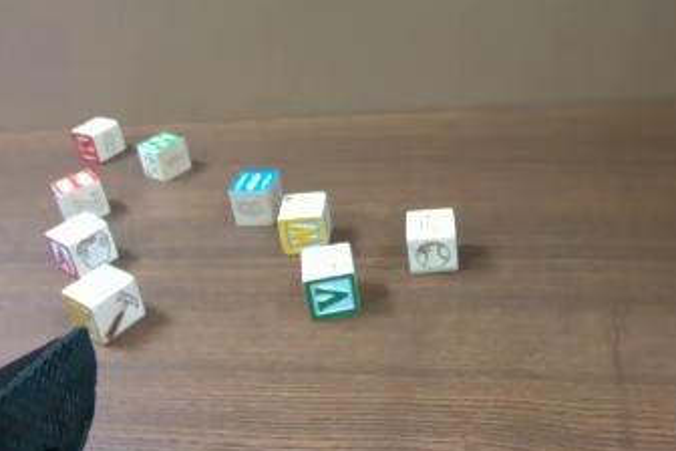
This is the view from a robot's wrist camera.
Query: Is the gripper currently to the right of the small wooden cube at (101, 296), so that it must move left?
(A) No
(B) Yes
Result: B
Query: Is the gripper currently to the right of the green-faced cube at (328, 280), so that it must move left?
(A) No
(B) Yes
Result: B
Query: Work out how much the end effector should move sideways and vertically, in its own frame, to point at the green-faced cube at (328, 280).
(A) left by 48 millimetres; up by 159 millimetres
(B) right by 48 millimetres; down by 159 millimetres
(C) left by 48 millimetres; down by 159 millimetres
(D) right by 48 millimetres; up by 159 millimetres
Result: C
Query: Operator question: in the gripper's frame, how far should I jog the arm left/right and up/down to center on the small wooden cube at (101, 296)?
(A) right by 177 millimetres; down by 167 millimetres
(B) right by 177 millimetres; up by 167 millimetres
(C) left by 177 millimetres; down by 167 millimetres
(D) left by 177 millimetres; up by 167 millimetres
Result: C
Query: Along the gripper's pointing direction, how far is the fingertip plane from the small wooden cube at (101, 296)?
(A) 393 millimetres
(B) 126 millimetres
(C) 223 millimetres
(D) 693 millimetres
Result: C
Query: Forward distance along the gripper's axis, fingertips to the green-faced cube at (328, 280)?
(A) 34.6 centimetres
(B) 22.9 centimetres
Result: B
